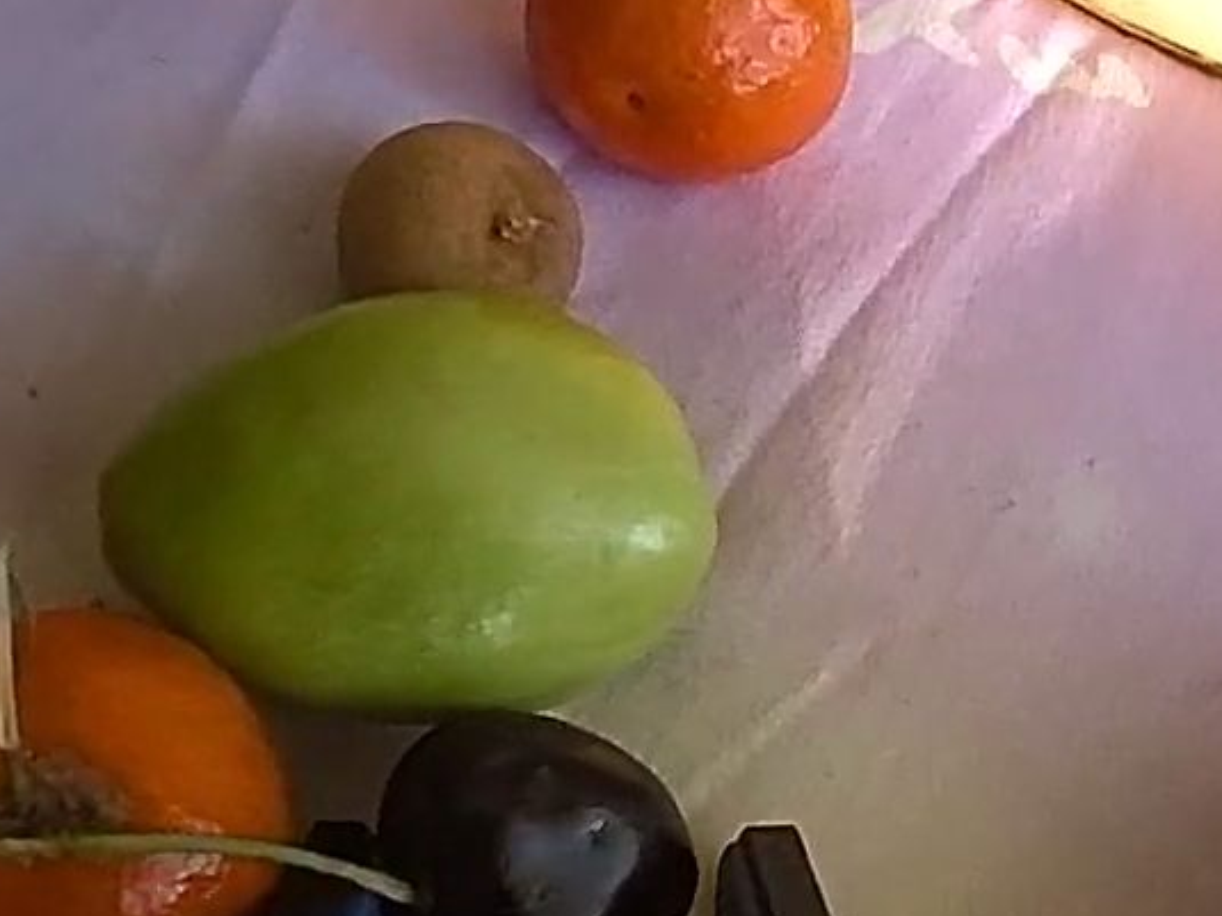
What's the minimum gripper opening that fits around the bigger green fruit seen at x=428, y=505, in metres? I'd estimate 0.036 m.
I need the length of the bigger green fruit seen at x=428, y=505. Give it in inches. It's about 2.1 in long.
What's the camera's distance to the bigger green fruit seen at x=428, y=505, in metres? Roughly 0.114 m from the viewpoint.
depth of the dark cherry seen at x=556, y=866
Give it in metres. I'd estimate 0.111 m.
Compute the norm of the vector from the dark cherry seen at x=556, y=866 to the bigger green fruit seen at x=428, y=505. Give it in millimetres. I get 31 mm.
